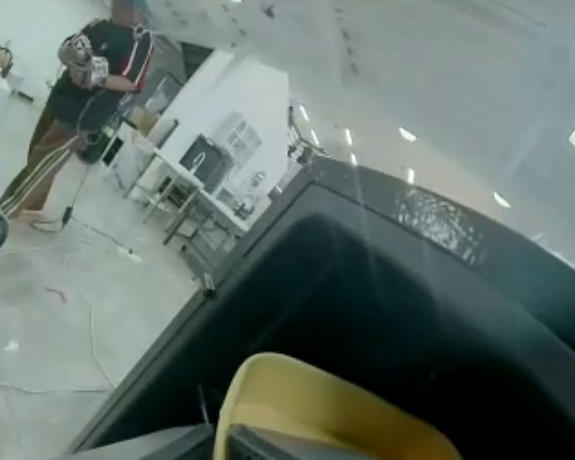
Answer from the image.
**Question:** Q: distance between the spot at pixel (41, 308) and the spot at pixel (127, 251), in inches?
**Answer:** Straight line: 48.4 inches.

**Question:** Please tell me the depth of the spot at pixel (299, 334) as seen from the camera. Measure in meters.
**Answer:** Depth: 0.176 meters.

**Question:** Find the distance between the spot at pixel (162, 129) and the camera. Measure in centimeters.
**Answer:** Roughly 412.9 centimeters.

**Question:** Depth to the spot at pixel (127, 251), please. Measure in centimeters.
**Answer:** Close to 217.8 centimeters.

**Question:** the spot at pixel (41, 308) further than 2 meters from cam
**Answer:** No.

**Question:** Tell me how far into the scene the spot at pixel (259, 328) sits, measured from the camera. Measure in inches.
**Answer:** That's 6.7 inches.

